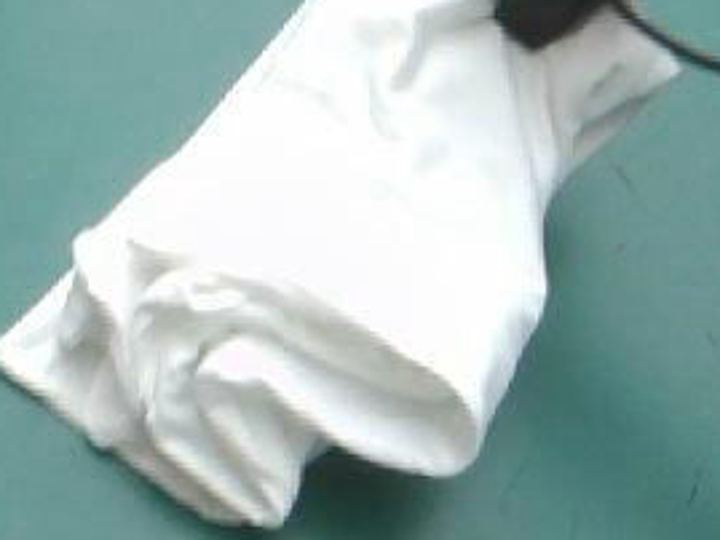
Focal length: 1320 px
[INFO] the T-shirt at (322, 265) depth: 44 cm
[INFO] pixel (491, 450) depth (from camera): 51 cm
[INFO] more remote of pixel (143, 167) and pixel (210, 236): Pixel (143, 167)
